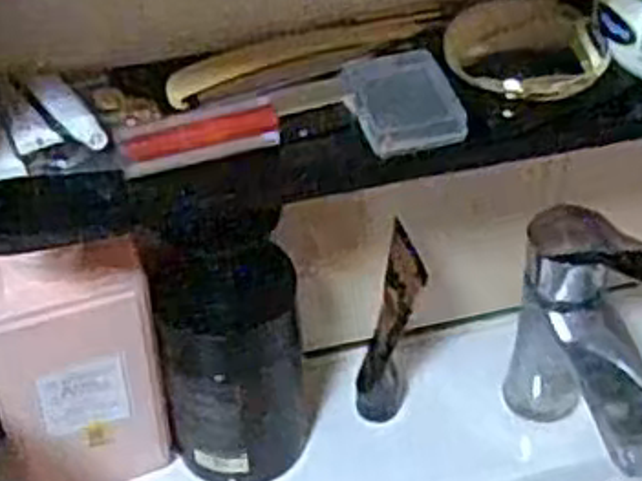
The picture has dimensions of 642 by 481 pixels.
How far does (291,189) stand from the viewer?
55.8 cm

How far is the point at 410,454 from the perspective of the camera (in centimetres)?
74.0

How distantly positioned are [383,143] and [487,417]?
30.1 centimetres

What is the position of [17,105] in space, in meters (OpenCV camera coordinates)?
(-0.137, -0.061, 0.512)

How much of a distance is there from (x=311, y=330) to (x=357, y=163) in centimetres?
19.6

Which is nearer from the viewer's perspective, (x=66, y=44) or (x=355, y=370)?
(x=66, y=44)

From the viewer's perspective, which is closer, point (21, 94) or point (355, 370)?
point (21, 94)

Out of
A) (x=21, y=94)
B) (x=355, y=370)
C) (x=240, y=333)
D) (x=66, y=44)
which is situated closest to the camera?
(x=21, y=94)

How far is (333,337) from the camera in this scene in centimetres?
71.4

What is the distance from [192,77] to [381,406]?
0.289m

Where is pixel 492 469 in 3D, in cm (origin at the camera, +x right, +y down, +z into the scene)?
(11.5, 15.2, 74.3)

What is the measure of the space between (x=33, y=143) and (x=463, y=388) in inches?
14.40

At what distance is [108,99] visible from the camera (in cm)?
52.8

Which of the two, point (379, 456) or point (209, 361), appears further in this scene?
point (379, 456)

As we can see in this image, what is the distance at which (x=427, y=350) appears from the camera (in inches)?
29.36

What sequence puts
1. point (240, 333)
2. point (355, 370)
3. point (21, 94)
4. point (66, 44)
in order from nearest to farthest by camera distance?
point (21, 94)
point (66, 44)
point (240, 333)
point (355, 370)

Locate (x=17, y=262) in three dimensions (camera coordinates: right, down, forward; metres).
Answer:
(-0.153, 0.011, 0.574)

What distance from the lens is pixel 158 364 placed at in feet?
2.117

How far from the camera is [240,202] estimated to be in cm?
57.4

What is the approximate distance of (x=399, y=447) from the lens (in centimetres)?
73.8

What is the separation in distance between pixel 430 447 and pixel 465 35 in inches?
12.18

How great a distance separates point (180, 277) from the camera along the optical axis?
607 millimetres

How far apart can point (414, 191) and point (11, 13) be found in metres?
0.280
